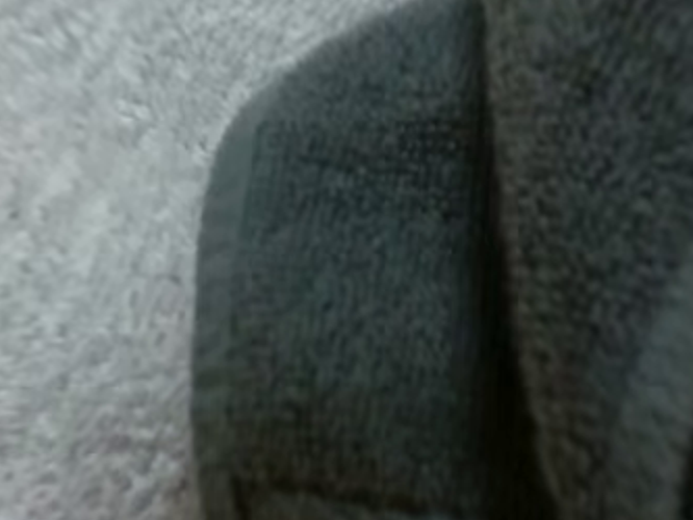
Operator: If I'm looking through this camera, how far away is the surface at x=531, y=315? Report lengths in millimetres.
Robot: 119 mm
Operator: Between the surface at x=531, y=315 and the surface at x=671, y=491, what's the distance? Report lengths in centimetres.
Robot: 2.1 cm
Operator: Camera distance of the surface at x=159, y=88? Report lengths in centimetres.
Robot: 22.0 cm
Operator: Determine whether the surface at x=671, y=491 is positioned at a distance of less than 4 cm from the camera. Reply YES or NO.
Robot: NO
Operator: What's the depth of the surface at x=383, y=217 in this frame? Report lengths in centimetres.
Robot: 13.6 cm
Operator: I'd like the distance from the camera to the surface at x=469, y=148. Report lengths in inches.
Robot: 5.3 in
